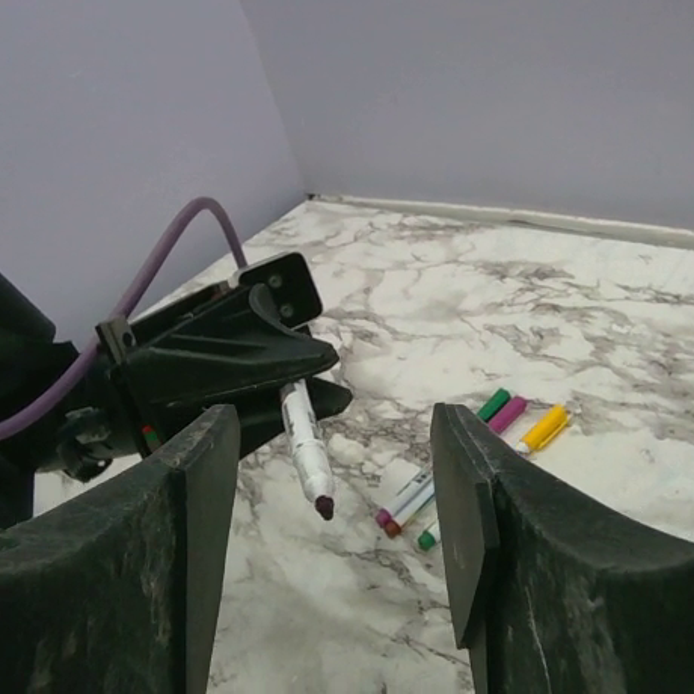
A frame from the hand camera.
(1) Suppose a depth-based mist overlay is applied to the picture. Which of the magenta cap @ (515,406) or the white pen @ (311,460) would be hidden less by the mist?
(A) the white pen (B) the magenta cap
Solution: A
(2) To set a block down between the magenta cap @ (515,406) and the white pen @ (311,460) in the image, which side of the magenta cap @ (515,406) should it go on, left or right?
(A) right (B) left
Solution: B
(3) If you removed whichever of the yellow cap @ (542,433) or the white pen @ (311,460) is further left in the image, which would remain?
(A) the white pen (B) the yellow cap
Solution: B
(4) Which side edge of the image, left or right, would the magenta cap @ (515,406) reach first if pushed sideways along the shortest route out?
(A) left (B) right
Solution: B
